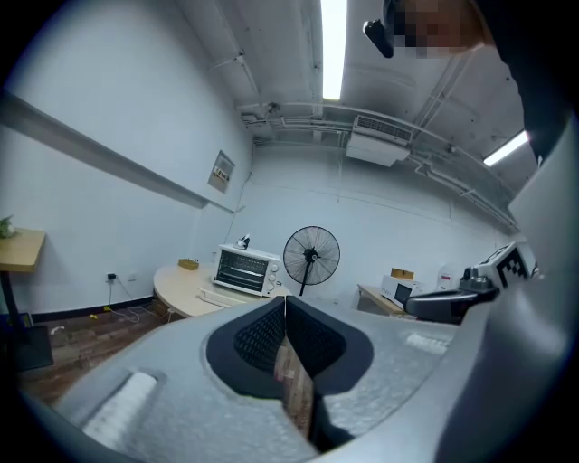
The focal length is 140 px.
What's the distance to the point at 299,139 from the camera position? 245.3 centimeters.
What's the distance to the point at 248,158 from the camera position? 249.9 centimeters.
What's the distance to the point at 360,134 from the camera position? 164.6 centimeters.
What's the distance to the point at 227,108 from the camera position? 154.8 centimeters.
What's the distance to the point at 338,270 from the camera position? 207.7 centimeters.
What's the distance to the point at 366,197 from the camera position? 217.8 centimeters.
